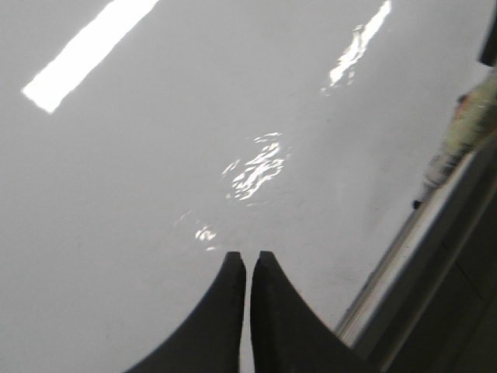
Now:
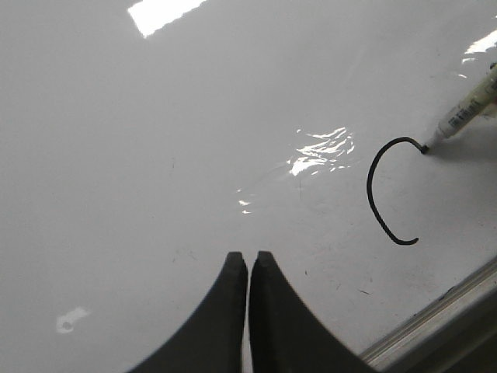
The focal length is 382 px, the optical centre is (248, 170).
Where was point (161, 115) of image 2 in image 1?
[54, 199]
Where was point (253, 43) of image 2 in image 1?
[127, 105]
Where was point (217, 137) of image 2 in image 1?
[116, 204]
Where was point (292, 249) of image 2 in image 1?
hidden
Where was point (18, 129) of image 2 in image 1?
out of view
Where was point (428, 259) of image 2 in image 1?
[342, 254]
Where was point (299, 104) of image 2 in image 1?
[187, 150]
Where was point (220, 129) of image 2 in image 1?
[117, 195]
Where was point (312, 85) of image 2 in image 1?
[194, 129]
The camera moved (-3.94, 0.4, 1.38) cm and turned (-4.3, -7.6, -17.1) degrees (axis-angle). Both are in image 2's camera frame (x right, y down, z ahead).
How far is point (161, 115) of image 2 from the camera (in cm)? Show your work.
Match in image 1: (54, 199)
Lens distortion: small
With the camera's turn undone = (54, 199) rotated by (4.3, 7.6, 17.1) degrees = (117, 122)
Disparity in x = 117 − 161 = -44 px
Pixels from centre = 117 − 248 = -131 px
Depth = (focal length × move right − pixels from centre × move ahead) ÷ disparity = (382 × (-3.94) − (-131) × 1.38) ÷ (-44) = (-1505.08 − (-180.78)) ÷ (-44) = -1324.3 ÷ (-44) = 30.1 cm
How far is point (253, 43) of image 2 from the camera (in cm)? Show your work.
Match in image 1: (127, 105)
Lens distortion: small
With the camera's turn undone = (127, 105) rotated by (4.3, 7.6, 17.1) degrees = (207, 53)
Disparity in x = 207 − 253 = -46 px
Pixels from centre = 207 − 248 = -41 px
Depth = (focal length × move right − pixels from centre × move ahead) ÷ disparity = (382 × (-3.94) − (-41) × 1.38) ÷ (-46) = (-1505.08 − (-56.58)) ÷ (-46) = -1448.5 ÷ (-46) = 31.5 cm
